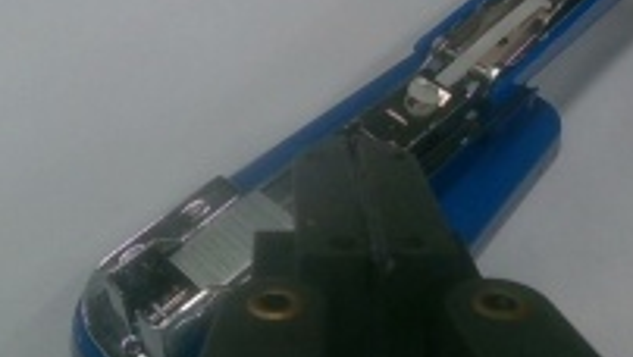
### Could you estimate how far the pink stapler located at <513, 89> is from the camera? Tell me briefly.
I can't answer that: there isn't a pink stapler in the photo.

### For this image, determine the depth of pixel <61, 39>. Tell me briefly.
Pixel <61, 39> sits about 0.213 m away.

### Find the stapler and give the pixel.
<493, 67>

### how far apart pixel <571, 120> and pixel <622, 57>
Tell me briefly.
Looks like 0.037 m.

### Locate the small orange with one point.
I don't see the small orange anywhere in the frame.

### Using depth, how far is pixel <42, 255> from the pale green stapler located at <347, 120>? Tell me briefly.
I can't see the pale green stapler here.

